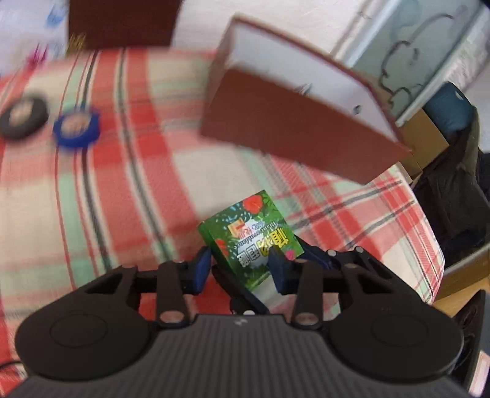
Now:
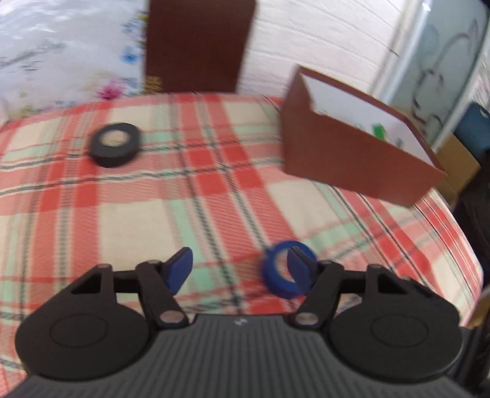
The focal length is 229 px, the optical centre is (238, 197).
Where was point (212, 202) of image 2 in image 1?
[104, 177]
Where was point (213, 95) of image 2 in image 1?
[141, 51]
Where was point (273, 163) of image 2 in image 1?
[187, 126]
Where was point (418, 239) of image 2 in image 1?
[369, 223]
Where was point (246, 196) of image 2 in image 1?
[144, 167]
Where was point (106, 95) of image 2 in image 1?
[32, 63]
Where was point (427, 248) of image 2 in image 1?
[379, 234]
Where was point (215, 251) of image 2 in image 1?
[97, 237]
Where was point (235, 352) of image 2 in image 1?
on the gripper
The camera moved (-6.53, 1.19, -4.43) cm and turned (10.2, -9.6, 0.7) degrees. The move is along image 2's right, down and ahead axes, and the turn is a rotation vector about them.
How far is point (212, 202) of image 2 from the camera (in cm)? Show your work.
Match in image 1: (104, 177)
Lens distortion: too large to triangulate
Estimated depth ≈ 25.2 cm
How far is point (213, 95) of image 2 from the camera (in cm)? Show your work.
Match in image 1: (141, 51)
Lens distortion: too large to triangulate
Estimated depth ≈ 41.5 cm
